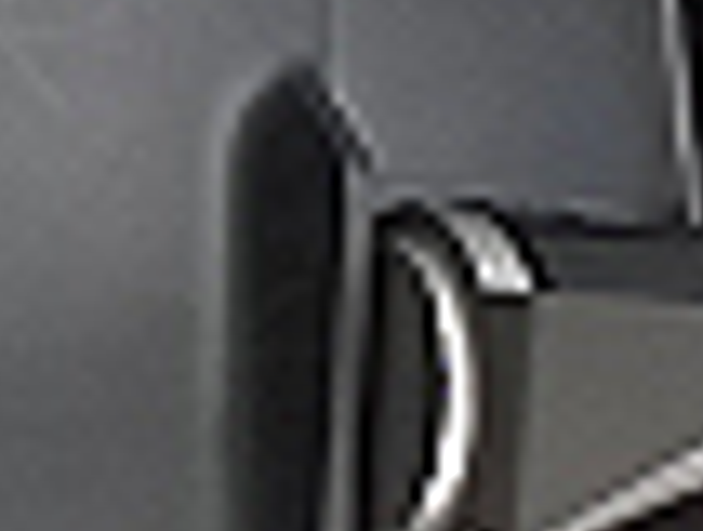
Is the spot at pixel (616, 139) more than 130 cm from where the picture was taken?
no
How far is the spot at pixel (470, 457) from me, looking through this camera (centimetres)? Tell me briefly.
Maybe 37.7 cm.
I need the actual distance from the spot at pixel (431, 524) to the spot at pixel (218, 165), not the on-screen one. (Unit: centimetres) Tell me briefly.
Around 14.5 cm, point to point.
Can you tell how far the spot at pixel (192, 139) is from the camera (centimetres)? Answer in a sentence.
It's about 42.5 cm away.
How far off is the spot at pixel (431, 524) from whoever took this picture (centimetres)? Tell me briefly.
Roughly 37.8 cm from the viewpoint.
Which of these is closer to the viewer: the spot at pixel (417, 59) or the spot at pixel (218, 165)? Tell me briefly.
Looks like the spot at pixel (218, 165).
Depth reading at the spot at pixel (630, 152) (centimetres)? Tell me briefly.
About 55.0 cm.
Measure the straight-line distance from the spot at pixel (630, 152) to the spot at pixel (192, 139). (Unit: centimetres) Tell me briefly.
21.5 cm
